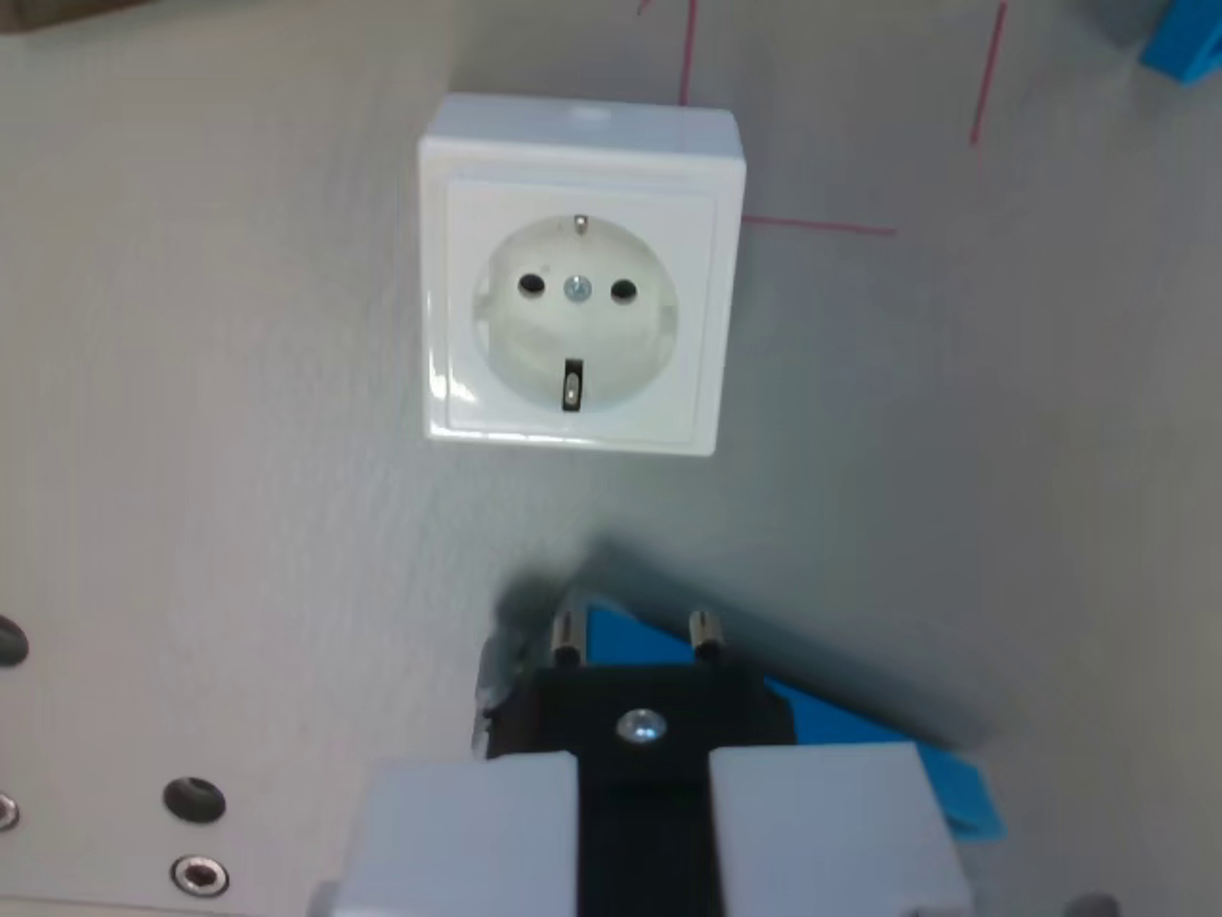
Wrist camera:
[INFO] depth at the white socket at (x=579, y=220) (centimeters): 22.0
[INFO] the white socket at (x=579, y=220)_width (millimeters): 59
